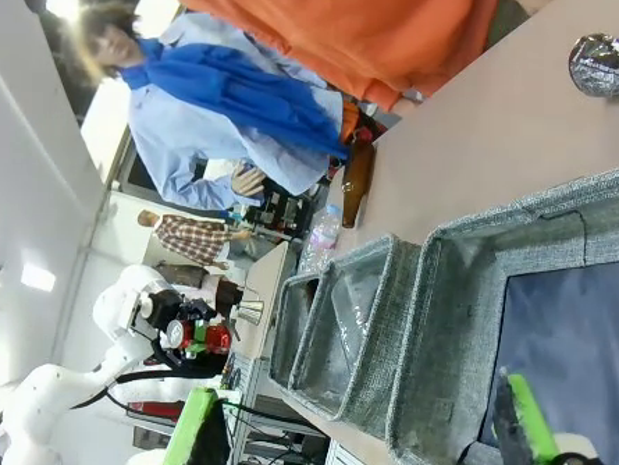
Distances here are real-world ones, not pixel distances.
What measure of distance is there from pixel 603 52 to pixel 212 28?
46.75 inches

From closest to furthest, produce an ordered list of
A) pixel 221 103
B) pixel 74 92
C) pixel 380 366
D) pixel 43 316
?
pixel 380 366 < pixel 221 103 < pixel 74 92 < pixel 43 316

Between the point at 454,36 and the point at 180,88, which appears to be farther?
the point at 180,88

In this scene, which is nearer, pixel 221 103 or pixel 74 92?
pixel 221 103

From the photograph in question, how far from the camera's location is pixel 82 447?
5.12 m

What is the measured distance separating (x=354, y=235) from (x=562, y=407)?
27.00 inches

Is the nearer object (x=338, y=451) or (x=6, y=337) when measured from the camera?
(x=338, y=451)

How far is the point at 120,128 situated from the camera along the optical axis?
514.8 centimetres

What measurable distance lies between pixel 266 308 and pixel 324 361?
5.794 ft

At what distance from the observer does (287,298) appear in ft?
3.57

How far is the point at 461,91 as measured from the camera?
2.329 feet

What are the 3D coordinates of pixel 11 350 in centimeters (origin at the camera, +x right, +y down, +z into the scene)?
(-245.1, 92.1, 357.2)

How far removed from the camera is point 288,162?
1330 millimetres

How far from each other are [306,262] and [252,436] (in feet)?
5.35

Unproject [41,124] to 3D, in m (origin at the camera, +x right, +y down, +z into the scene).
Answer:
(-2.012, -0.818, 3.371)

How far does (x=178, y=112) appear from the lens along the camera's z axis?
1.31 metres

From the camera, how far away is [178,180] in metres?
1.52

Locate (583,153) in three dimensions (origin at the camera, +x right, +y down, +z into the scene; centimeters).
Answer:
(25.0, -7.5, 41.4)

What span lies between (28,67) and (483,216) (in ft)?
11.08

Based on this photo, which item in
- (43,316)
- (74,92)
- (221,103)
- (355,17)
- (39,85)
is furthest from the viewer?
(43,316)

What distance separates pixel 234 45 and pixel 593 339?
122.2cm

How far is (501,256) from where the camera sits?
0.47m

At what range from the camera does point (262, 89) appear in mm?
1280
